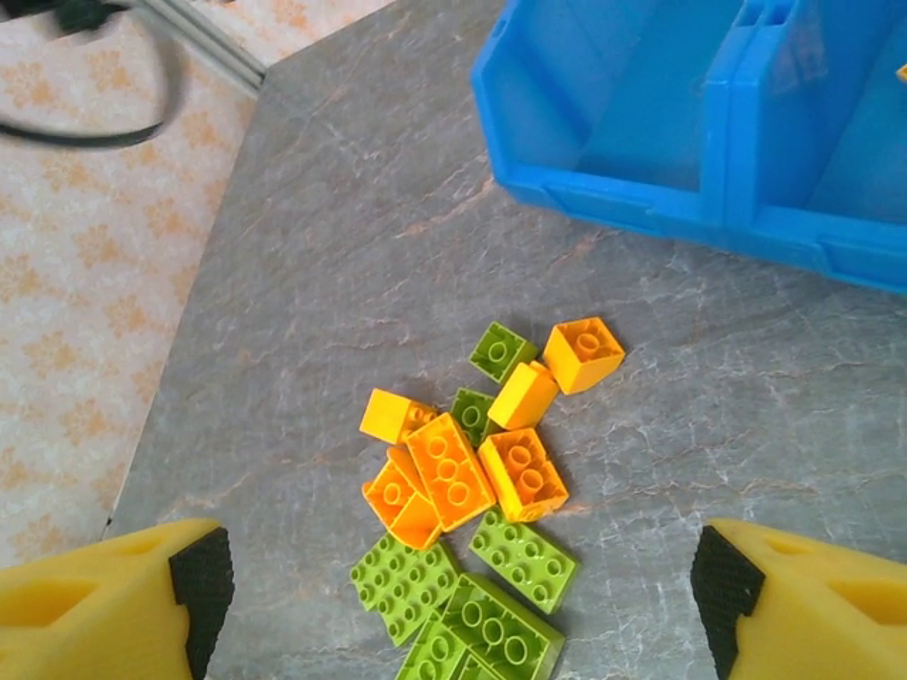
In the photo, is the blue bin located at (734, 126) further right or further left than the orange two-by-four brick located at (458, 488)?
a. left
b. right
b.

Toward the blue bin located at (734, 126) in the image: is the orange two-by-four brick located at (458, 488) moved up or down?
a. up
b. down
a.

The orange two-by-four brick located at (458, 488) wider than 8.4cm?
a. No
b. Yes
a.

